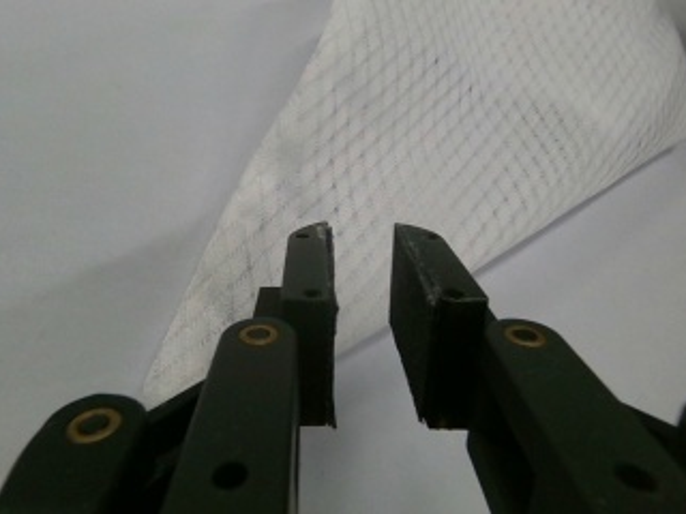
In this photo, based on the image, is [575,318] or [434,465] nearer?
[434,465]

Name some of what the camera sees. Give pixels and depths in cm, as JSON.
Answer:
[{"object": "cloth", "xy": [483, 129], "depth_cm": 18.8}]

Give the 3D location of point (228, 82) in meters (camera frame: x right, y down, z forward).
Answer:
(-0.037, -0.056, 0.146)

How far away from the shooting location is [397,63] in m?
0.180

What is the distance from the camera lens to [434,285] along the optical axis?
0.263 feet

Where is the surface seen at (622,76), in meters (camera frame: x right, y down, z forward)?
(0.138, -0.090, 0.238)

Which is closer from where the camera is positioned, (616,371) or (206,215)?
(206,215)

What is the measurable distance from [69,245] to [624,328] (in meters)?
0.187

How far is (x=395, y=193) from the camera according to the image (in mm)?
158

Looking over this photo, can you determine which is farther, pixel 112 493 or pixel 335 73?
pixel 335 73

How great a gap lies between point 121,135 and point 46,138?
18mm

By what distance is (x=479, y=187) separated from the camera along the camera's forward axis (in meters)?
0.175

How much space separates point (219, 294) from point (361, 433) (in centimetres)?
5.2

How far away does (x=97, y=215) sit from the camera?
115mm

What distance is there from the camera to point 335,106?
0.526ft

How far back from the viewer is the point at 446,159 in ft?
0.570

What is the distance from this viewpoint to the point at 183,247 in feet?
0.396

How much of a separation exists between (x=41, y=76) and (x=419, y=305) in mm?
119
